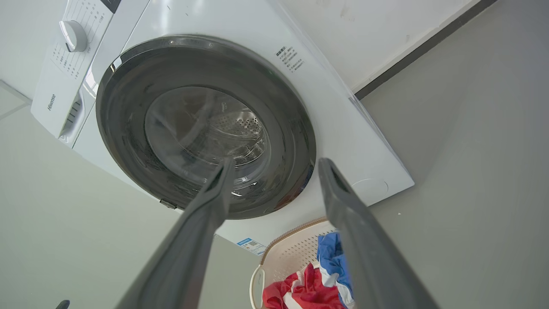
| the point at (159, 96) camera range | 43.1 cm |
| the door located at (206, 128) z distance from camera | 52.3 cm |
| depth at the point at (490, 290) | 35.8 cm |
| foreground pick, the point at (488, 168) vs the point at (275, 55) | the point at (275, 55) |
